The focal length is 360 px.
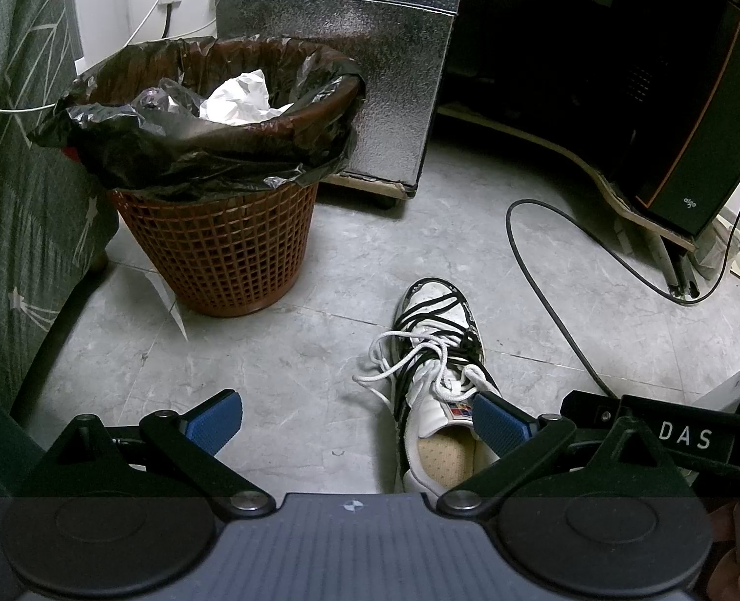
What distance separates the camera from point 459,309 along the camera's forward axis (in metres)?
0.416

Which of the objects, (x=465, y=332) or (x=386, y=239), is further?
(x=386, y=239)

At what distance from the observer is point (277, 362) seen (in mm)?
407

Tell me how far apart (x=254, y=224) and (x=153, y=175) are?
0.417ft

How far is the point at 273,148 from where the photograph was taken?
222mm

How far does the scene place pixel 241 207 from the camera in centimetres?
28.1

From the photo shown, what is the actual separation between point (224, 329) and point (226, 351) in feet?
0.103

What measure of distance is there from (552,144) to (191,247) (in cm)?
67.3

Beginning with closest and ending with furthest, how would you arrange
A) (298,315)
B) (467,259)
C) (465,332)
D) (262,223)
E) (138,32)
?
(262,223), (465,332), (298,315), (467,259), (138,32)

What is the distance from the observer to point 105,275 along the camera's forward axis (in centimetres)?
43.3

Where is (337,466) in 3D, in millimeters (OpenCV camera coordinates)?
(-32, 170, 347)

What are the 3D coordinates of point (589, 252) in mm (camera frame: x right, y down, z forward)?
(422, -92, 609)

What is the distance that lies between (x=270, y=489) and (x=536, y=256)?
0.529 metres

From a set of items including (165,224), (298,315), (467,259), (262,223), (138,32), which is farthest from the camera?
(138,32)

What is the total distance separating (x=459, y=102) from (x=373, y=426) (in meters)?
0.619

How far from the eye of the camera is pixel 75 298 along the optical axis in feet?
1.320

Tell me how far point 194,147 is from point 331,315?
29.8 cm

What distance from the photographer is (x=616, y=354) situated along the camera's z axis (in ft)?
1.566

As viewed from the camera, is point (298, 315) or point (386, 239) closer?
point (298, 315)

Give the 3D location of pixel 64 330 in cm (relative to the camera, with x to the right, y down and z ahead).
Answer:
(-41.9, 3.9, 37.2)

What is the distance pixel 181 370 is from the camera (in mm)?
381

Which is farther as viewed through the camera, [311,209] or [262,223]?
[311,209]

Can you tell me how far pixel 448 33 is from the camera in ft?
1.074
